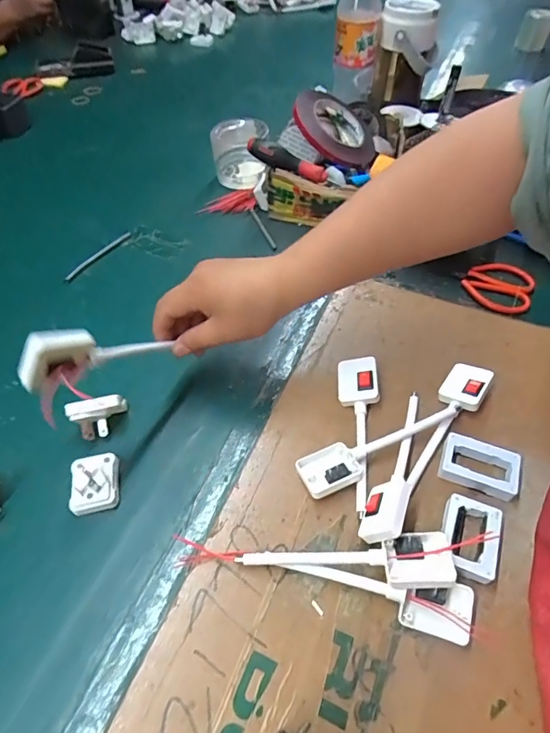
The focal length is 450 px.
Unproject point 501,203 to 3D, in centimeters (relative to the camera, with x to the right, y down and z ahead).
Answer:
(16.6, -11.9, 32.9)

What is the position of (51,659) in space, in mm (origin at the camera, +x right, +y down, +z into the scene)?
(-157, 207, 316)

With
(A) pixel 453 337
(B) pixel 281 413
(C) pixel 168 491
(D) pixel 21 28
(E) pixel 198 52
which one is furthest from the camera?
(D) pixel 21 28

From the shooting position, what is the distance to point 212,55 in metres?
1.033

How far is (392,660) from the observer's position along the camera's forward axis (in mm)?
311

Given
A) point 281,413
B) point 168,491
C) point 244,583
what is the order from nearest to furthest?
point 244,583 → point 168,491 → point 281,413

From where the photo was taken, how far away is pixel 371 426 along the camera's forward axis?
42.8cm

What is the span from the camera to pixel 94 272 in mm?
557

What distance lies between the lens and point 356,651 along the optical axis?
1.029 feet

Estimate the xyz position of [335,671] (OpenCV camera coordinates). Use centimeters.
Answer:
(4.1, 20.8, 30.6)

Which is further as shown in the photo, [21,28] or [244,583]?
[21,28]

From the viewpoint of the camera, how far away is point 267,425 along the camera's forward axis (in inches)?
16.66

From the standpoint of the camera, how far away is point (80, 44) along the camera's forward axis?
35.45 inches

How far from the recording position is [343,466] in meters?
0.377

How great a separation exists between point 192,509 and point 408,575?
0.177 metres

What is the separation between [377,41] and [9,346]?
636 mm

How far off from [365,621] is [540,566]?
0.128m

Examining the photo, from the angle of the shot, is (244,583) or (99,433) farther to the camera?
(99,433)

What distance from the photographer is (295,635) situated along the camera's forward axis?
0.320m

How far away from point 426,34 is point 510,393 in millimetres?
538

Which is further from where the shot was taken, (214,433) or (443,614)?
(214,433)

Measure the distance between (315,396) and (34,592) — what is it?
0.283 meters

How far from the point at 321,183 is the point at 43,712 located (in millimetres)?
580
